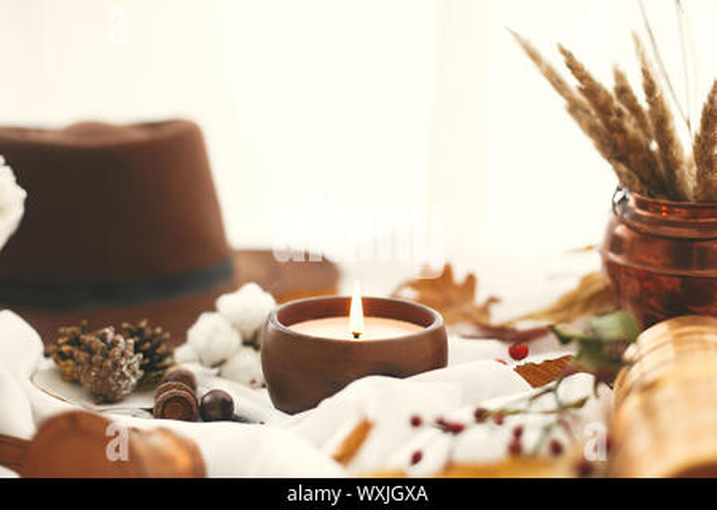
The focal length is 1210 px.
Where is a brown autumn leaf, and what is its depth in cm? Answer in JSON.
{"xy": [450, 297], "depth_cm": 80.2}
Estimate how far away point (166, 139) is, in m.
0.878
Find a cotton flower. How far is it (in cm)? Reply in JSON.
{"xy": [247, 309], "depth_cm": 67.6}
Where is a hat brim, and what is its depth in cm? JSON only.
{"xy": [198, 303], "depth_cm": 86.1}
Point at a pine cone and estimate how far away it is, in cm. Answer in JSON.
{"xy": [107, 365], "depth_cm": 62.9}
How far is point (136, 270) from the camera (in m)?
0.854
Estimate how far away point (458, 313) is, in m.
0.790
